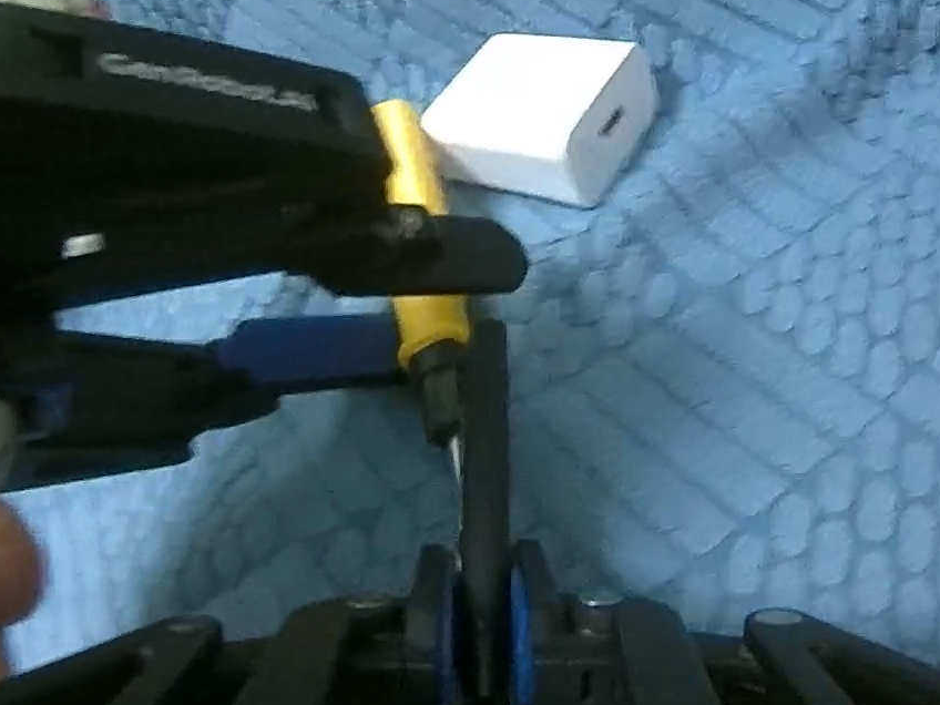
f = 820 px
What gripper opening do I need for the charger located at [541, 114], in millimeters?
62 millimeters
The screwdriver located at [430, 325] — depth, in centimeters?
19.8 centimeters
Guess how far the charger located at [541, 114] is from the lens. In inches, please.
8.7 inches
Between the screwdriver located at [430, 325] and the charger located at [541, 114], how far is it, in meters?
0.071 meters
